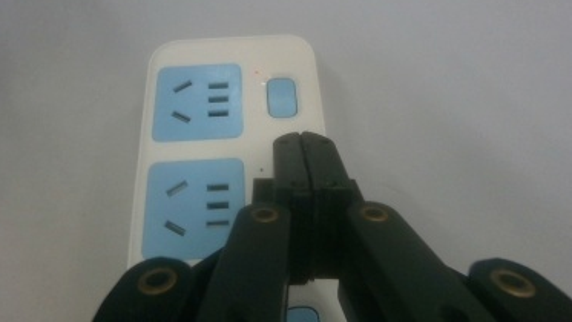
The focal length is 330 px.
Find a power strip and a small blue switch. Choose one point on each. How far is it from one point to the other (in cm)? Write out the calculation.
Power strip: pixel (233, 95), depth ≈ 13.2 cm
Small blue switch: pixel (281, 88), depth ≈ 13.4 cm
Gap across the image ≈ 1.9 cm
Depth gap = 13.4 - 13.2 = 0.2 cm
Straight-line distance = √(gap across the image² + depth gap²) = √(1.9² + 0.2²) = 1.9 cm
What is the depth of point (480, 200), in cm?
14.5
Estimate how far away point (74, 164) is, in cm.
15.1
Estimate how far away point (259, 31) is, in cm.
18.2
